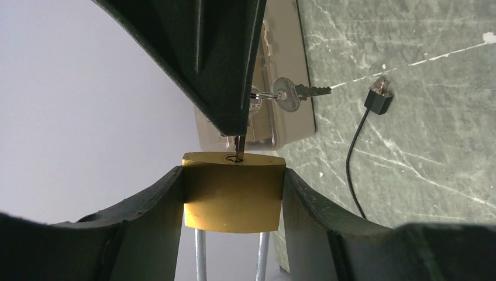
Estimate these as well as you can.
As the camera sees it, on which side, left or right, is the black plug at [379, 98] free to be touched without a sideways swipe also catching the key at [293, 93]?
(A) left
(B) right
B
If the arm drove the camera straight at either of the black plug or the key at [293, 93] at the same speed, which would leave less time to stop before impact?
(A) the key
(B) the black plug
A
If the brass padlock were nudged slightly to the left in the image, would the gap between it and the black plug in the photo shrink?
(A) no
(B) yes
A
If y increases upward from the bottom of the image, is the y of the key at [293, 93] minus the y of the brass padlock negative or positive?
(A) negative
(B) positive
B
Dragging both straight at the camera, does the black plug reach it before the key at [293, 93]?
(A) yes
(B) no
B
